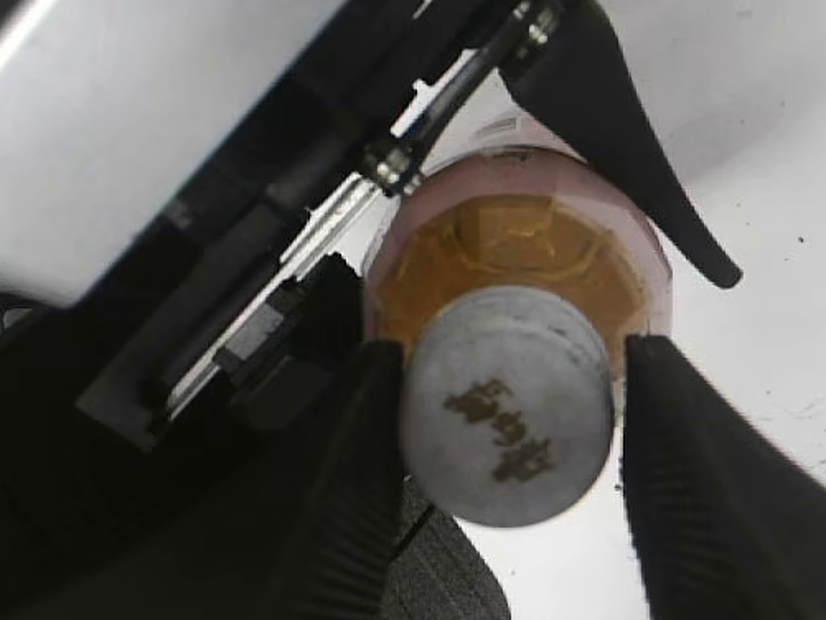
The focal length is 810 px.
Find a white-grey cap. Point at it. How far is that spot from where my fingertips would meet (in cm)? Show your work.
Where the fingertips would meet: pixel (517, 401), depth ≈ 12.1 cm
White-grey cap: pixel (508, 389), depth ≈ 10.4 cm
Ahead = object depth - fingertip depth = 10.4 - 12.1 = -1.7 cm
Right of the fingertips ≈ -0.1 cm
Down from the fingertips ≈ -0.5 cm
Distance = sqrt(ahead^2 + right^2 + down^2) = sqrt((-1.7)^2 + (-0.1)^2 + (-0.5)^2) = 1.8 cm
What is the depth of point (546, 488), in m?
0.107
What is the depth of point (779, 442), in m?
0.328
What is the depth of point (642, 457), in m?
0.105
